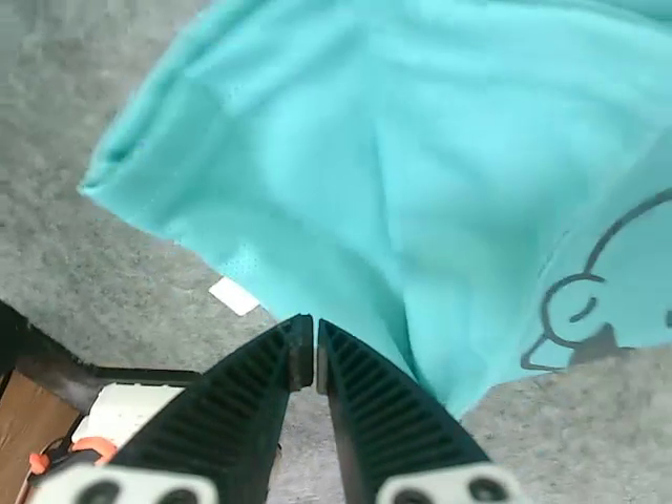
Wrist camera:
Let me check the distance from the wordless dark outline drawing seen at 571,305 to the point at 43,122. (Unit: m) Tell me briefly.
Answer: Estimated: 0.20 m.
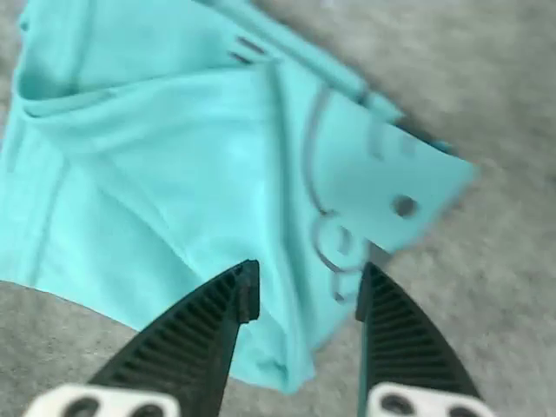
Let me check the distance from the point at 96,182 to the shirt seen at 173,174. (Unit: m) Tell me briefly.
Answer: Estimated: 0.03 m.
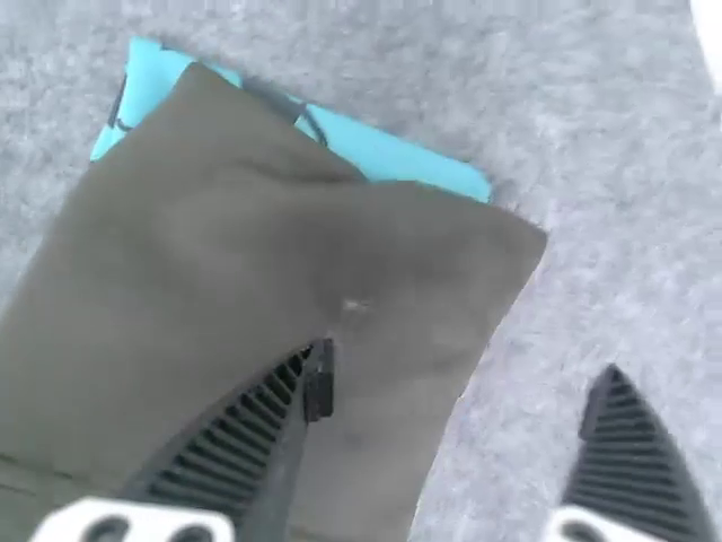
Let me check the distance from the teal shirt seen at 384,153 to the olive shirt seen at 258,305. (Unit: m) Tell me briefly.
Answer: Estimated: 0.08 m.
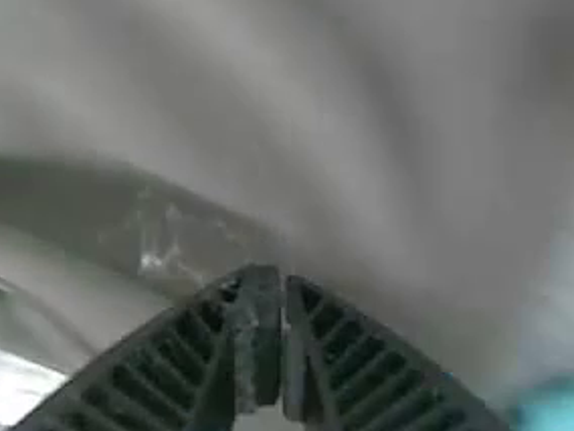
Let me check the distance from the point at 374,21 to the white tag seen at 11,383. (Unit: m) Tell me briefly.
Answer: Estimated: 0.12 m.
